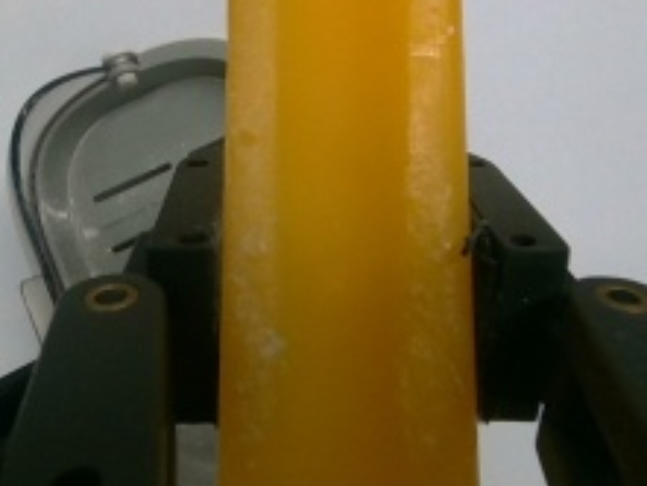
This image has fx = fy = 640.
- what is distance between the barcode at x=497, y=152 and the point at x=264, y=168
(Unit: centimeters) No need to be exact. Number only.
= barcode not found
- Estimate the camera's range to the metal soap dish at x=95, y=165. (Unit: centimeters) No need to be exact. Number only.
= 19
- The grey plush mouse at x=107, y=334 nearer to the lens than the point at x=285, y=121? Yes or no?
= can't see any grey plush mouse
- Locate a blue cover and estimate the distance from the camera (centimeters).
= not visible
